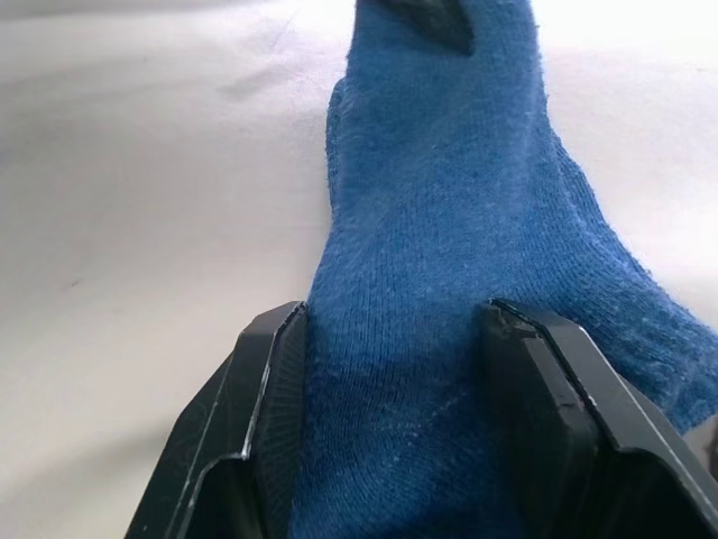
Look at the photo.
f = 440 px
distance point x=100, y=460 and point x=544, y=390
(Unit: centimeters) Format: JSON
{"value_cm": 8.8}

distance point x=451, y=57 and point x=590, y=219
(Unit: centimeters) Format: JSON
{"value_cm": 5.6}

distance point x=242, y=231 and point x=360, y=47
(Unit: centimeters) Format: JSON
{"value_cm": 6.4}

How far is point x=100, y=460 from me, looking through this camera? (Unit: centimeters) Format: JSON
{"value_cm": 9.2}

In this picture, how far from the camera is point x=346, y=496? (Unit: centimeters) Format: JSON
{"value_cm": 8.2}

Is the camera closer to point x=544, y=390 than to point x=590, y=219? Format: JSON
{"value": true}

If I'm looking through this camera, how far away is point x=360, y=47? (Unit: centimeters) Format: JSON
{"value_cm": 12.8}

